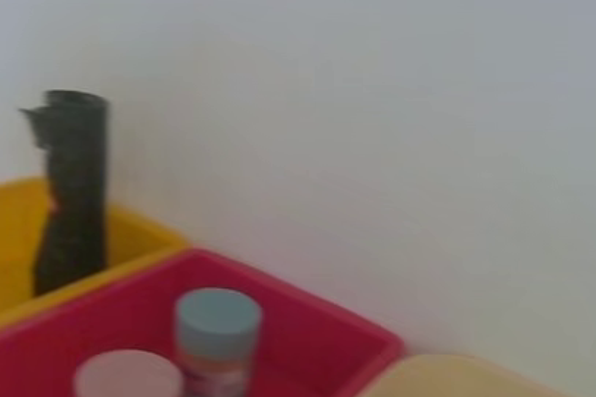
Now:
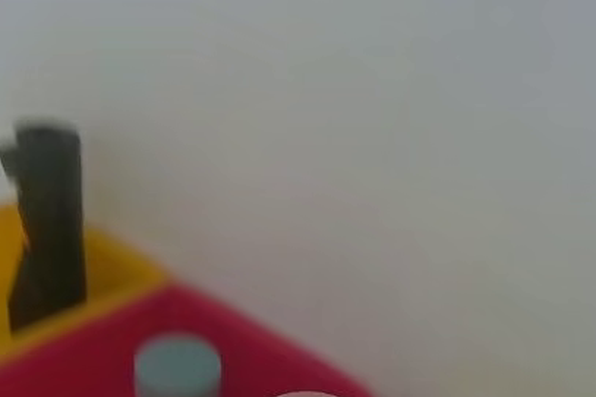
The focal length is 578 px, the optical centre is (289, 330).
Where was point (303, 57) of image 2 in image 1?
[335, 17]
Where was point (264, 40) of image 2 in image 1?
[296, 2]
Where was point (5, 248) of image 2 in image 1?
[19, 224]
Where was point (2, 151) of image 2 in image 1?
[33, 113]
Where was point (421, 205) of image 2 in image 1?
[449, 151]
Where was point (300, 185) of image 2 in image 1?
[329, 141]
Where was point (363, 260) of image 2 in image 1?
[392, 209]
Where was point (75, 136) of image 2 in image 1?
[105, 103]
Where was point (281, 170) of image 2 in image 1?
[310, 128]
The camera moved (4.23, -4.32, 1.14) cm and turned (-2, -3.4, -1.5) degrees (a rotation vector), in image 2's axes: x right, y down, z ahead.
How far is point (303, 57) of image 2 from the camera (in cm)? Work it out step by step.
Match in image 1: (335, 17)
Lens distortion: small
With the camera's turn undone = (335, 17) rotated by (2, 3.4, 1.5) degrees = (380, -10)
Parallax in x = 380 − 303 = 77 px
Pixels from centre = 380 − 289 = 91 px
Depth = (focal length × move right − pixels from centre × move ahead) ÷ parallax = (578 × 4.23 − 91 × 1.14) ÷ 77 = (2444.94 − 103.74) ÷ 77 = 2341.2 ÷ 77 = 30.4 cm
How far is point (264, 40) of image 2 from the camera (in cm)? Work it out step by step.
Match in image 1: (296, 2)
Lens distortion: small
With the camera's turn undone = (296, 2) rotated by (2, 3.4, 1.5) degrees = (340, -25)
Parallax in x = 340 − 264 = 76 px
Pixels from centre = 340 − 289 = 51 px
Depth = (focal length × move right − pixels from centre × move ahead) ÷ parallax = (578 × 4.23 − 51 × 1.14) ÷ 76 = (2444.94 − 58.14) ÷ 76 = 2386.8 ÷ 76 = 31.4 cm
